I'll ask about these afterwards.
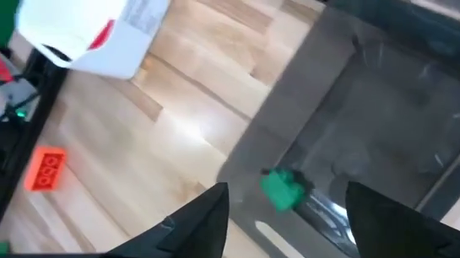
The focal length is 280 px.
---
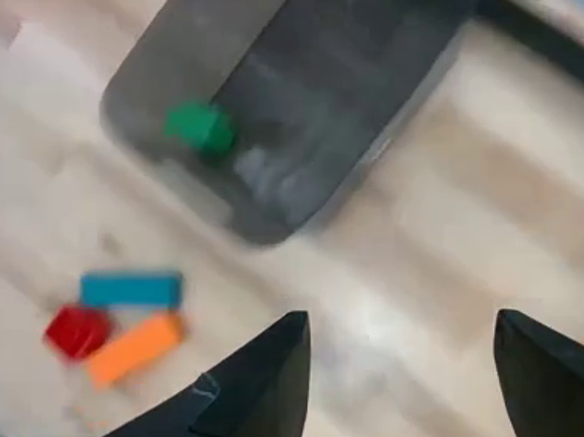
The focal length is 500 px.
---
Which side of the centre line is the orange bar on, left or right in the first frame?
left
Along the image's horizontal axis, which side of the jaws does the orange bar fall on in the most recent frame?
left
